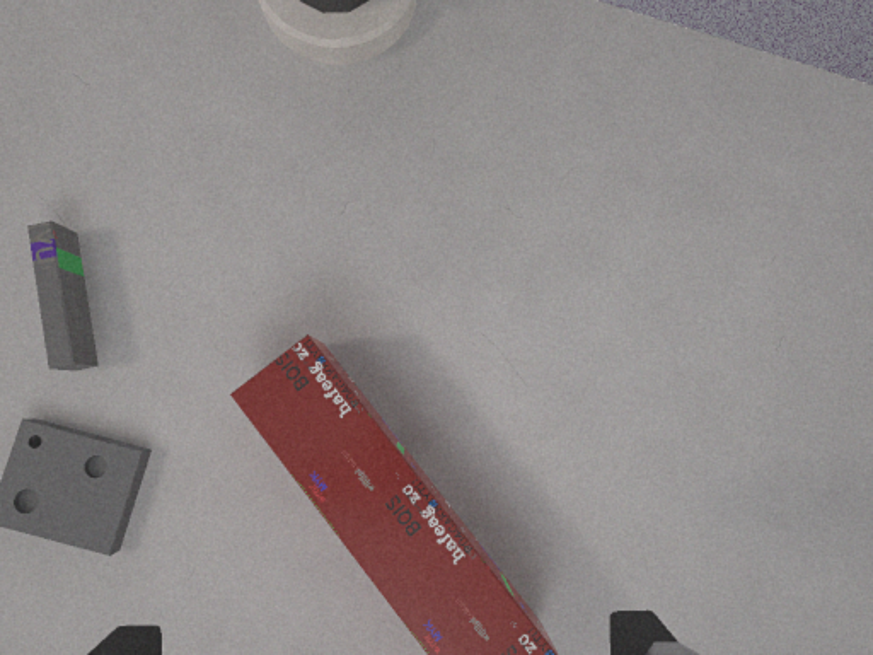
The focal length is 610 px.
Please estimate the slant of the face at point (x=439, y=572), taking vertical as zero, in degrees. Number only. 90
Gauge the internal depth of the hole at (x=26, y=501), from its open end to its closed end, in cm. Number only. 0.4
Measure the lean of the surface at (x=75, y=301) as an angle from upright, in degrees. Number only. 0
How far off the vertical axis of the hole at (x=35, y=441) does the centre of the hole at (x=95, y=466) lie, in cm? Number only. 3.3
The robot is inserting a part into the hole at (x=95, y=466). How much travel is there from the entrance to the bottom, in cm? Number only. 0.4
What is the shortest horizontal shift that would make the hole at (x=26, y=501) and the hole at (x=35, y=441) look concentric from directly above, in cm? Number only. 2.9
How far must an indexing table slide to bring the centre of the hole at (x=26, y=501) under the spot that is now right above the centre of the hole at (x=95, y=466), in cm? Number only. 3.7
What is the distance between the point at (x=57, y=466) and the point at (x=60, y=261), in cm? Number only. 10.3
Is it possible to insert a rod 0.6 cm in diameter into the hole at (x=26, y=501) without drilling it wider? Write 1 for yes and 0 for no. 1
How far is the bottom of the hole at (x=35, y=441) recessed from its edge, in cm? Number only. 0.8
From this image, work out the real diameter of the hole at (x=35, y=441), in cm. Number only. 0.7
